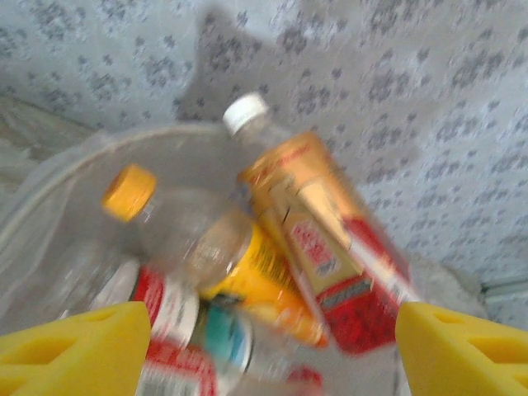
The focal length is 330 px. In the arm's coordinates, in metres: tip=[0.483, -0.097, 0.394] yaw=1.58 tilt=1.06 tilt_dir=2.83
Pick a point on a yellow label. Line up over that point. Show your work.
Yellow label: at (261, 285)
Going straight down, the gripper lands at: (186, 348)
Offset right in the image: about 0.046 m
Offset up in the image: about 0.041 m
Image right, in the arm's axes = (cos(yaw), sin(yaw)) = (cos(1.58), sin(1.58)) = (-0.009, 1.000)
Image up, in the arm's axes = (-sin(yaw), cos(yaw)) = (-1.000, -0.009)
Move = offset right * image right + offset up * image up = 0.046 * (-0.009, 1.000) + 0.041 * (-1.000, -0.009) = (-0.041, 0.046) m
New position = tip + move = (0.483, -0.097) + (-0.041, 0.046) = (0.442, -0.051) m
Length of the move = sqrt((-0.041)^2 + 0.046^2) = 0.062 m
Lined up to begin with (within 0.02 m)? 0.062 >= 0.02, so no
